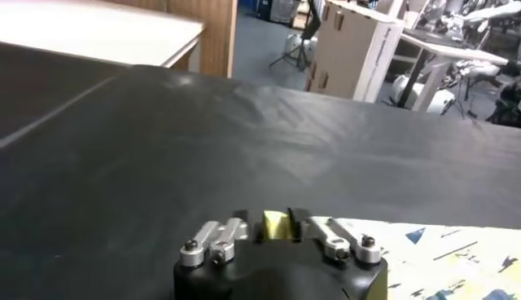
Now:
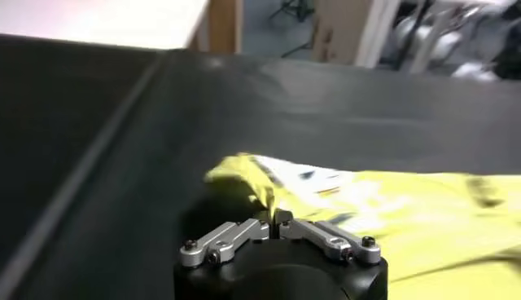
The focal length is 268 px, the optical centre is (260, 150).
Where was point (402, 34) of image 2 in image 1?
[398, 89]
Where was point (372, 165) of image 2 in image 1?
[360, 213]
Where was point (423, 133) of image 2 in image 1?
[427, 177]
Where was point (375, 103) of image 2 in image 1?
[367, 138]
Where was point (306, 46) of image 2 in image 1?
hidden
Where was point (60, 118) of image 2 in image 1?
out of view
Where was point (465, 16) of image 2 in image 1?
[458, 75]
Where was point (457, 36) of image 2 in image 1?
[450, 95]
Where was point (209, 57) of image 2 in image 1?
[179, 74]
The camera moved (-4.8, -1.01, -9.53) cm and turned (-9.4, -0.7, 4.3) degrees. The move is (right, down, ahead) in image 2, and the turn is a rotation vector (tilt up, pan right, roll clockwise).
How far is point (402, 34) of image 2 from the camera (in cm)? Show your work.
In image 1: (398, 89)
Lens distortion: small
Corrected for the turn = (398, 89) rotated by (9.4, 0.7, -4.3) degrees = (403, 29)
Shift in y = 29 - 34 = -5 px, too small to triangulate
Depth by eye ≈ 266.4 cm
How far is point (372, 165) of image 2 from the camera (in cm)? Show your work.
In image 1: (360, 213)
Lens distortion: small
Corrected for the turn = (360, 213) rotated by (9.4, 0.7, -4.3) degrees = (364, 161)
Shift in x = 364 - 372 = -8 px, too small to triangulate
Depth by eye ≈ 37.0 cm
